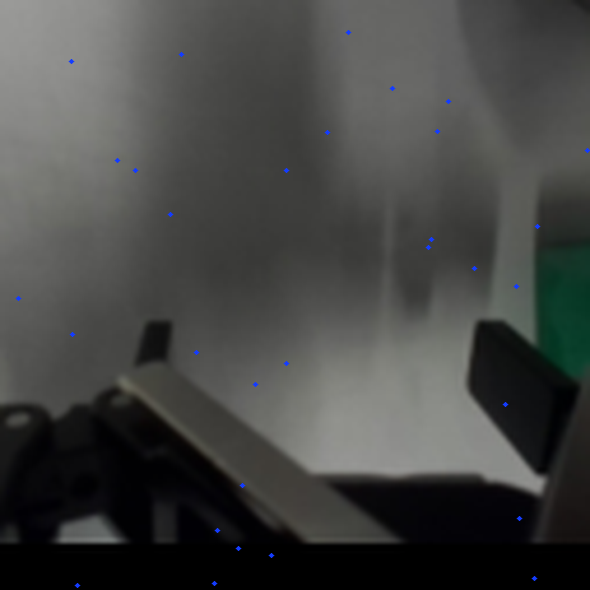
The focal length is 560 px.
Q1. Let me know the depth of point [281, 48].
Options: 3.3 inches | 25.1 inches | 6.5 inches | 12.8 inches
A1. 6.5 inches

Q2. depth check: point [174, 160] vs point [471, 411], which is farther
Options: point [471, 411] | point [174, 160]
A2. point [471, 411]

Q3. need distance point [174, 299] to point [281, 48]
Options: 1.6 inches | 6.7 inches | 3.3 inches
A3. 3.3 inches

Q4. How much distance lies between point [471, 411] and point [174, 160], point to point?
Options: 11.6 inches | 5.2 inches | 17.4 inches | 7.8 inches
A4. 5.2 inches

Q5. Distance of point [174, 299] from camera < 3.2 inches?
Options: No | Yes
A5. No

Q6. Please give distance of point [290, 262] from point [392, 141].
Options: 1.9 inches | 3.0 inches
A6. 1.9 inches

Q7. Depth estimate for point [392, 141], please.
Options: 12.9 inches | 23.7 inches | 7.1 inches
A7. 7.1 inches

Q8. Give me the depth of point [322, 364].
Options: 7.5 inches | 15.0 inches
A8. 7.5 inches

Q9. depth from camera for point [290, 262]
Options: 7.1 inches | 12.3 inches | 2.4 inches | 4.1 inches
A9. 7.1 inches

